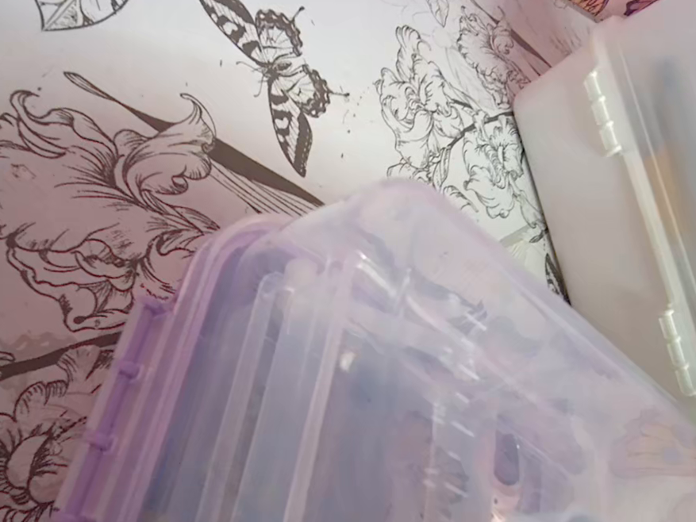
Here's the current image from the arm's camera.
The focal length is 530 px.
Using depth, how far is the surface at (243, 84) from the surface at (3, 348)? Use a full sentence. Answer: The direct distance between the surface at (243, 84) and the surface at (3, 348) works out to 15.2 cm.
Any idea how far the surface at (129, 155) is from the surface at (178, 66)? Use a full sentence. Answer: A straight line from the surface at (129, 155) to the surface at (178, 66) would be 5.0 cm long.
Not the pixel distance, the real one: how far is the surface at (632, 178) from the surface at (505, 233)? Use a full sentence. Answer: The estimated distance from the surface at (505, 233) to the surface at (632, 178) is 8.5 cm.
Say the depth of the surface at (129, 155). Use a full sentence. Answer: The surface at (129, 155) has a depth from the camera of 20.5 cm.
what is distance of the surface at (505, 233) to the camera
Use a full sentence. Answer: The camera depth at the surface at (505, 233) is 37.4 cm.
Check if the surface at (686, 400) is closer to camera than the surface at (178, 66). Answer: no
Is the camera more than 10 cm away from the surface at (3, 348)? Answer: yes
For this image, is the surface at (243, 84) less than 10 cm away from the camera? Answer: no
